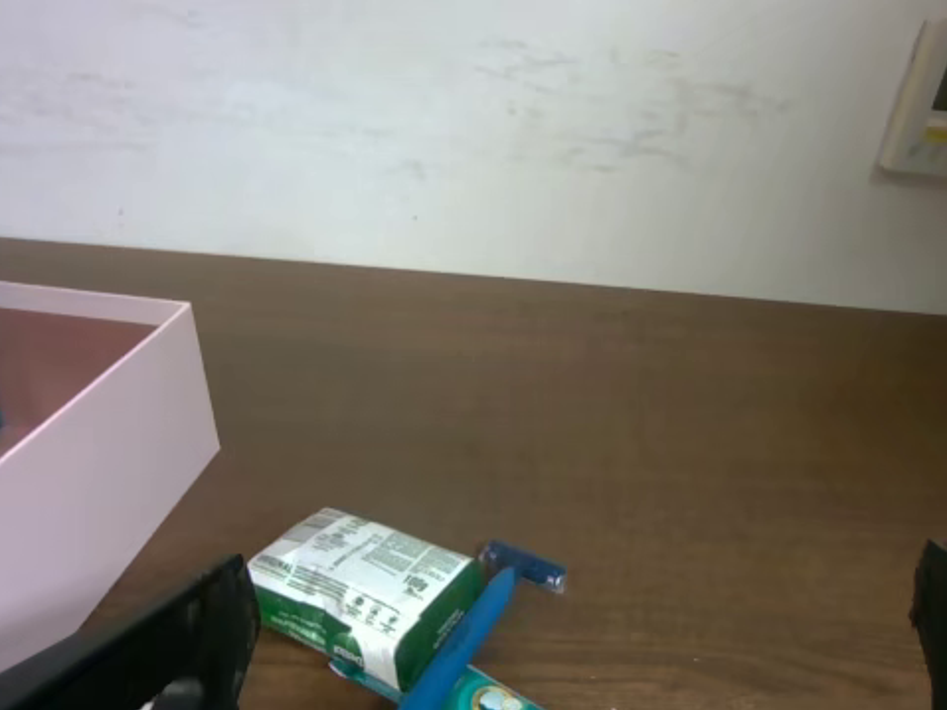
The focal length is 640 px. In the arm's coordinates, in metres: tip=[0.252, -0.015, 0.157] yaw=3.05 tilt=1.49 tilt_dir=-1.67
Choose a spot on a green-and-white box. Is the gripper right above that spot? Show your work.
Green-and-white box: at (366, 592)
Spot straight below the gripper: below the picture
Offset right in the picture ≈ -0.062 m
Offset up in the picture ≈ 0.105 m
Picture right, in the arm's axes = (cos(yaw), sin(yaw)) = (cos(3.05), sin(3.05)) = (-0.996, 0.091)
Picture up, in the arm's axes = (-sin(yaw), cos(yaw)) = (-0.091, -0.996)
Move = offset right × picture right + offset up × picture up = -0.062 × (-0.996, 0.091) + 0.105 × (-0.091, -0.996) = (0.052, -0.110) m
Target = tip + move = (0.252, -0.015) + (0.052, -0.110) = (0.304, -0.125) m
Distance to move = √(0.052² + (-0.110)²) = 0.122 m
Lined up (within 0.02 m)? 0.122 ≥ 0.02, so no
